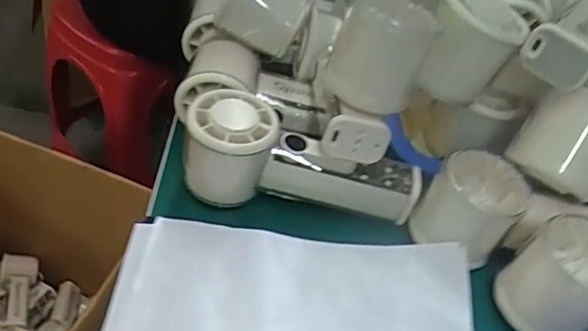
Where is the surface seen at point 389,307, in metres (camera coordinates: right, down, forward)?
(0.056, 0.084, 0.313)

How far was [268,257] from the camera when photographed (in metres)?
0.329

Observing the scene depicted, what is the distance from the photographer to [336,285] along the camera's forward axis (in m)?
0.323

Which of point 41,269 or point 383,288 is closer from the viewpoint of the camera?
point 383,288

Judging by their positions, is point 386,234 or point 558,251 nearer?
point 558,251

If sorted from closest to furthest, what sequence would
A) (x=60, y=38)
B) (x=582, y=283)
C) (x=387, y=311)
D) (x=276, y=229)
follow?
(x=582, y=283), (x=387, y=311), (x=276, y=229), (x=60, y=38)

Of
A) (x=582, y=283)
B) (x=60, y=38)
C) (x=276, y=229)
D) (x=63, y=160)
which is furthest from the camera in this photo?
(x=60, y=38)

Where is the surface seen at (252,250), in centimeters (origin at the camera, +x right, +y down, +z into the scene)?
(-2.6, 5.3, 33.2)

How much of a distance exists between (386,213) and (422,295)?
0.205 ft

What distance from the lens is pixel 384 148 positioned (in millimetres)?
330

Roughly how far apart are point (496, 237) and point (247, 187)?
159mm

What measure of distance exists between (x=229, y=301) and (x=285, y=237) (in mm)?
56

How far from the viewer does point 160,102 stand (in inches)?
42.55

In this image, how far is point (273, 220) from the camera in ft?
1.133

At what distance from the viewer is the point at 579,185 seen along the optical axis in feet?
1.060

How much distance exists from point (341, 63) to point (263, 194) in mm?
100

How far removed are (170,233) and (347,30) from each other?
16.4cm

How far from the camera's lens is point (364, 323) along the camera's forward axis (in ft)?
1.008

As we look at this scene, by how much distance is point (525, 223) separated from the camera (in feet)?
1.051

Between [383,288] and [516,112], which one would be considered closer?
[383,288]

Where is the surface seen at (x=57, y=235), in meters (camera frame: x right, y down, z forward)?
(-0.419, 0.124, 0.941)

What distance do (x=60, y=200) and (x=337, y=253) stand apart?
664 mm

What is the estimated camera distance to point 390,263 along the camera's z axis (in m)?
0.328
